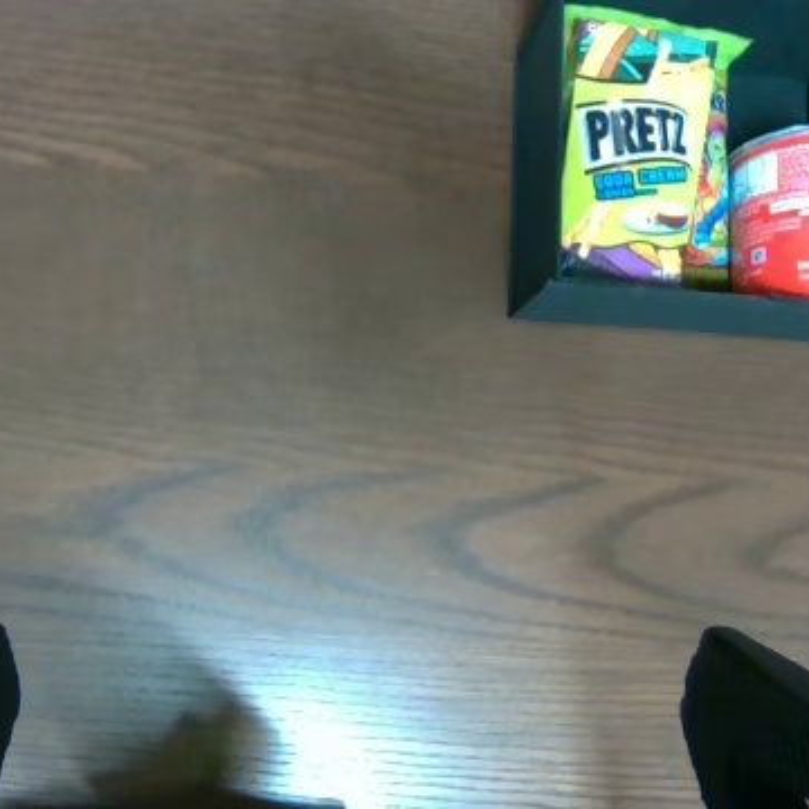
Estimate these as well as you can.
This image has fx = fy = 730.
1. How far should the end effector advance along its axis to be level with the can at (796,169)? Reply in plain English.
35.1 cm in the pointing direction.
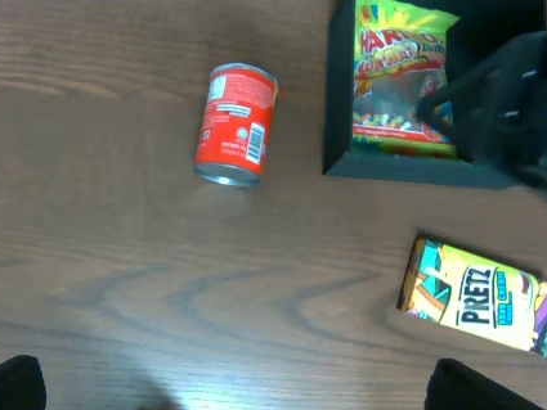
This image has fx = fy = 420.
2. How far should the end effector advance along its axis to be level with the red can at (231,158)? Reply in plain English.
30.4 cm in the pointing direction.
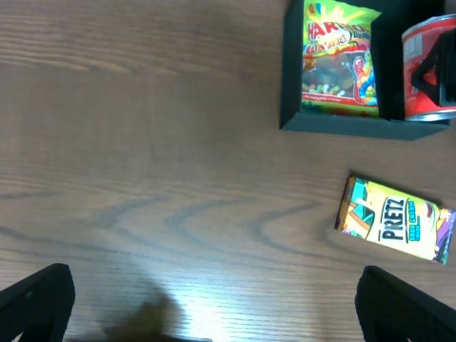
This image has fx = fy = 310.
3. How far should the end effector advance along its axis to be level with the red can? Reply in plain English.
30.1 cm in the pointing direction.
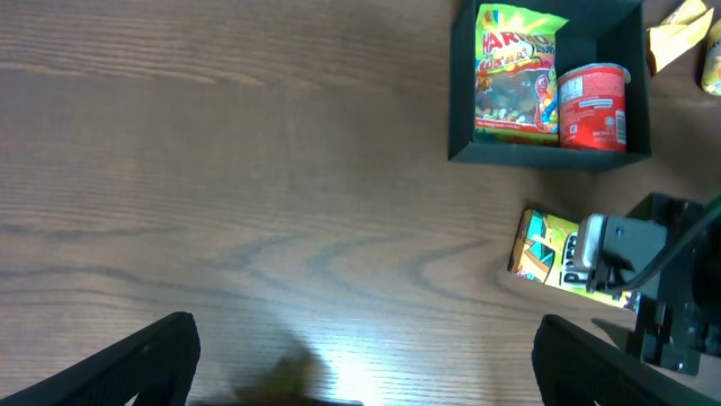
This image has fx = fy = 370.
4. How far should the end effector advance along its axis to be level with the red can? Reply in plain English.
34.6 cm in the pointing direction.
